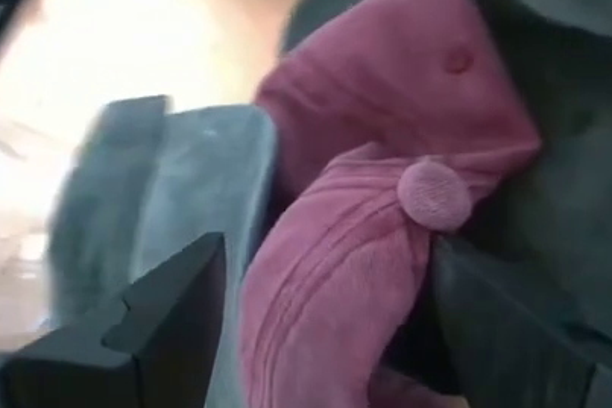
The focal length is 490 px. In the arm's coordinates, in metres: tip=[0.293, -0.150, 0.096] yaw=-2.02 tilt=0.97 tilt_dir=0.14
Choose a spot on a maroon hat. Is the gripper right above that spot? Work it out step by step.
Maroon hat: pixel (356, 216)
Where the gripper would land: (326, 267)
Gap right in the image ≈ 0.005 m
Gap up in the image ≈ 0.012 m
Image right, in the arm's axes = (cos(yaw), sin(yaw)) = (cos(-2.02), sin(-2.02)) = (-0.434, -0.901)
Image up, in the arm's axes = (-sin(yaw), cos(yaw)) = (0.901, -0.434)
Move = gap right × image right + gap up × image up = 0.005 × (-0.434, -0.901) + 0.012 × (0.901, -0.434) = (0.009, -0.010) m
New position = tip + move = (0.293, -0.150) + (0.009, -0.010) = (0.302, -0.160) m
Length of the move = √(0.009² + (-0.010)²) = 0.013 m
Lined up (within 0.02 m)? 0.013 < 0.02, so yes
